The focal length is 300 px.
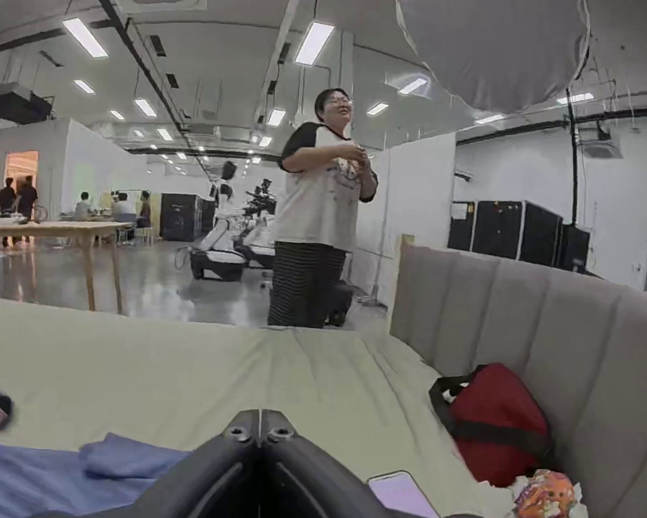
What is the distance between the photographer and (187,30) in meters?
5.03

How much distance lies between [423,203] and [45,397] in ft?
9.58

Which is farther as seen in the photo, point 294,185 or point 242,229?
point 242,229

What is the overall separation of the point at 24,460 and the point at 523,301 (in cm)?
91.8

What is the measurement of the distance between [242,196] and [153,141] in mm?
4996

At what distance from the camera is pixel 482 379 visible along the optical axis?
0.53m

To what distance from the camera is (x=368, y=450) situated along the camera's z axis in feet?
1.51

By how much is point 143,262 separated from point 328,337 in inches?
180.37

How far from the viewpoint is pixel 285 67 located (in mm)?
6065

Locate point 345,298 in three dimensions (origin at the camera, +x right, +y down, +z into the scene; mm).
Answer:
(192, 322, 2527)

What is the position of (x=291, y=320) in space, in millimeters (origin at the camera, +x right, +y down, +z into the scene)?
(-170, 334, 1620)

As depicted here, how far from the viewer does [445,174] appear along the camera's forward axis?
248.9cm

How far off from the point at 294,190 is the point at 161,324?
3.138 ft

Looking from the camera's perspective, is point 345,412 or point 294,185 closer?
point 345,412

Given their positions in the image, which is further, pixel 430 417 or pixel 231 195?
pixel 231 195

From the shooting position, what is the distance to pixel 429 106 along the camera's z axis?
7.33 meters

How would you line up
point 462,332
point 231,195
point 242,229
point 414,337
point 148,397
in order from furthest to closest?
point 242,229 > point 231,195 > point 414,337 > point 462,332 > point 148,397

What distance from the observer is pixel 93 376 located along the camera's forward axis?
50.1 cm

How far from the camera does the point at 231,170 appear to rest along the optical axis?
3668 mm

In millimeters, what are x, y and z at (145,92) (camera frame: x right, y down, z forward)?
(-3989, -4112, 5678)

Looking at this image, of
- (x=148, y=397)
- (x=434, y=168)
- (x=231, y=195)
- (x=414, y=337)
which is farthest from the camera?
(x=231, y=195)

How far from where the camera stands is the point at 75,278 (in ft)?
9.56

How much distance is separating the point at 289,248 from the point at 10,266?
468.8 cm
